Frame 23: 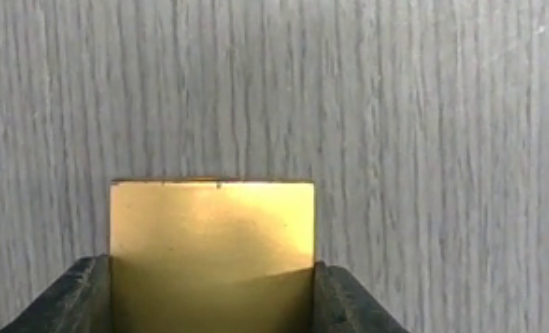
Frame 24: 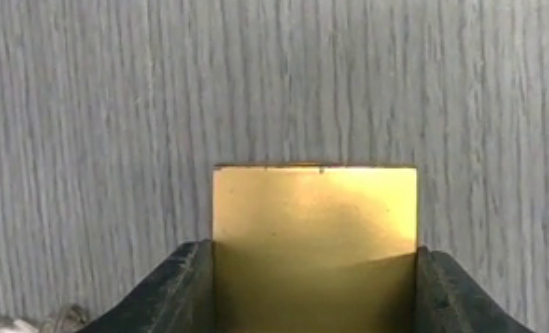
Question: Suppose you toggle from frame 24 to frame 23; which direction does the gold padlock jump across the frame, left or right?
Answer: Left.

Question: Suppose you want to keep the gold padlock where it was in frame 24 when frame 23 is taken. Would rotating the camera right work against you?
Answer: Yes.

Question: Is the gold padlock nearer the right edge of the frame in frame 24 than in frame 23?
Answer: Yes.

